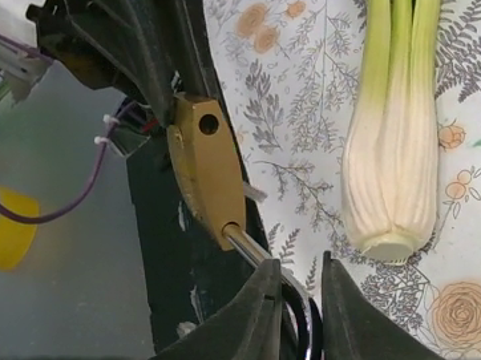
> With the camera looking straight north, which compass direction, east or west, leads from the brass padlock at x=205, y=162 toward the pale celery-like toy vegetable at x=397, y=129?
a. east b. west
a
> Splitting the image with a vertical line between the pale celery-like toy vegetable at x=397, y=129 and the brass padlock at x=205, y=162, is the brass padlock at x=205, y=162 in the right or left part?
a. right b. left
b
